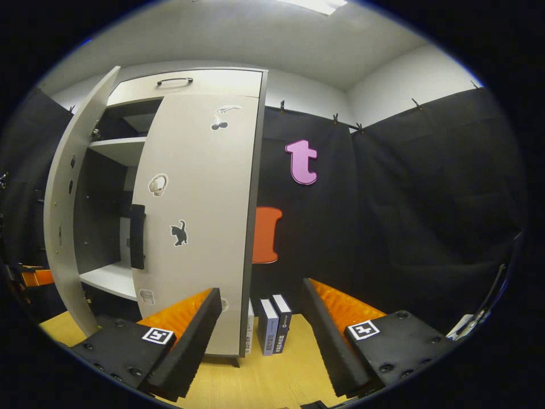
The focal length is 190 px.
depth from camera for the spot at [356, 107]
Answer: Approximately 1493 mm.
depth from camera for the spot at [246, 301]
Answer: Approximately 362 mm.
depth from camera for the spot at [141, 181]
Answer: Approximately 314 mm.
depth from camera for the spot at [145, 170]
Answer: Approximately 319 mm.
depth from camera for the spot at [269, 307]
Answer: Approximately 546 mm.
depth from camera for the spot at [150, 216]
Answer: Approximately 315 mm.
